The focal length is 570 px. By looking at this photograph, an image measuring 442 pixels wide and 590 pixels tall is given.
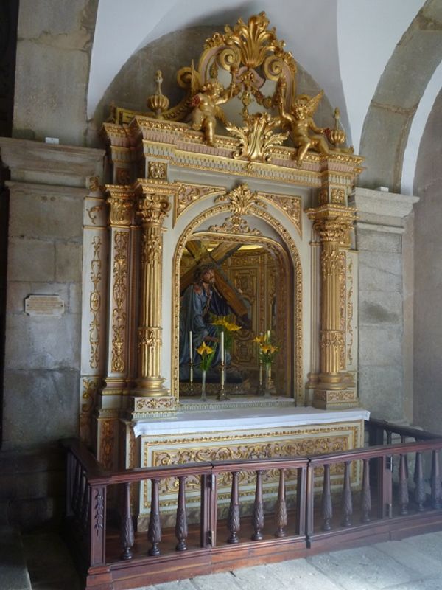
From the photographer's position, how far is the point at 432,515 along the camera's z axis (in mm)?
4156

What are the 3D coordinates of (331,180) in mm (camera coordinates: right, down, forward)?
(996, -1036, 5141)

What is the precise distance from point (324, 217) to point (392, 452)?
2.13 meters

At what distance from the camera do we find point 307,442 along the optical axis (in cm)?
469

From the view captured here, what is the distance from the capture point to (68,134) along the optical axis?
446cm

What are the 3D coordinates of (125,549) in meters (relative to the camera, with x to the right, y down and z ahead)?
(-0.55, 1.48, 3.31)

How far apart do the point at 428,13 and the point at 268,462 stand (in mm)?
4158

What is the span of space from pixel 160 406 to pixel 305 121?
278 cm

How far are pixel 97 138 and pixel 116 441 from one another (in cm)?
242

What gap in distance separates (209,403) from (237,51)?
3007mm

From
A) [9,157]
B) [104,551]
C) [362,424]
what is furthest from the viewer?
[362,424]

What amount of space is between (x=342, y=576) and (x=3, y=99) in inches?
164

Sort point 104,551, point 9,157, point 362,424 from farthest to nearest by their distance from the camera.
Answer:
point 362,424, point 9,157, point 104,551

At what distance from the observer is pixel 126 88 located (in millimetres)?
4770

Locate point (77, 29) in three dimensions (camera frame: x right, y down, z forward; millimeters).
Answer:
(-1108, -2053, 4395)

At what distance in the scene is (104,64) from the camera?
15.0 feet

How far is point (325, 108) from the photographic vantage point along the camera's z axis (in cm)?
556

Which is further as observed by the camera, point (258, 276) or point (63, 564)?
point (258, 276)

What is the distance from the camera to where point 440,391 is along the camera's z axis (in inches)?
213

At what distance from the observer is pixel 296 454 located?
4.64 m

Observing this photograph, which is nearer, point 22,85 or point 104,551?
point 104,551

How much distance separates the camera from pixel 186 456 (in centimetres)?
427

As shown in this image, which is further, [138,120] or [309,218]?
[309,218]
